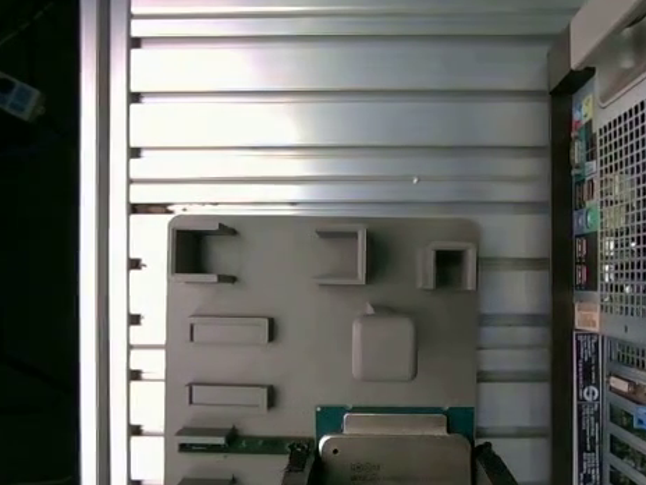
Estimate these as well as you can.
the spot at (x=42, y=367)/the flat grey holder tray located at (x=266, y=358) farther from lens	the spot at (x=42, y=367)
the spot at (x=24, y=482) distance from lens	124.8 centimetres
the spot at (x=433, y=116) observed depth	39.2 centimetres
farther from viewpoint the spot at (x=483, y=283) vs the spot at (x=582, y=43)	the spot at (x=483, y=283)
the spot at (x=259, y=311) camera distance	38.7 centimetres
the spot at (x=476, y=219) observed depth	38.5 centimetres
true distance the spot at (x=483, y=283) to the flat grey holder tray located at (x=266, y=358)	16.1 centimetres
